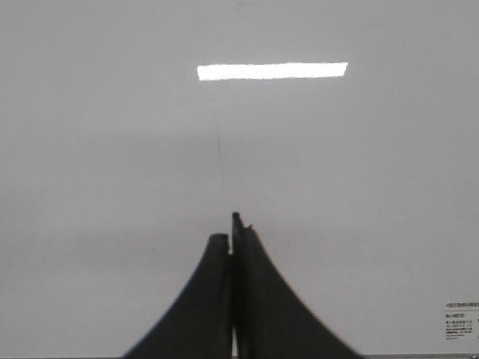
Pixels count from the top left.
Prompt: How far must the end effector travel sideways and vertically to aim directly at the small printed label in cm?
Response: Right by 17.5 cm, down by 15.9 cm

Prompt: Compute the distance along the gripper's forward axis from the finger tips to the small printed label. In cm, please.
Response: 16.3 cm

